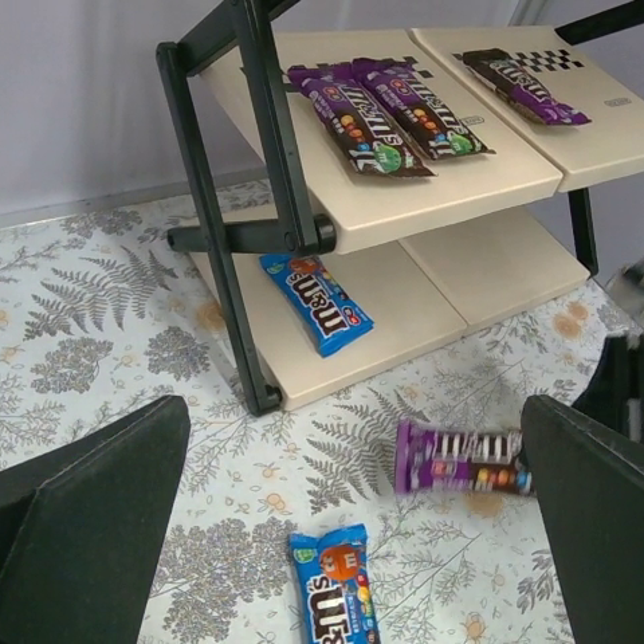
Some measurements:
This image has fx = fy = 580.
If the gripper moves 400 millimetres in the direction it points, is it still short of the top tier near <381, 208>, or not?
A) Yes
B) No

B) No

By how much should the gripper move forward to bring its tips level with the face-down blue candy bag near <329, 557>?
A) 40 millimetres
B) 23 millimetres
C) 70 millimetres
D) 121 millimetres

C) 70 millimetres

Tell me the sideways offset of the top tier near <381, 208> relative to the end effector.

Right by 12 millimetres.

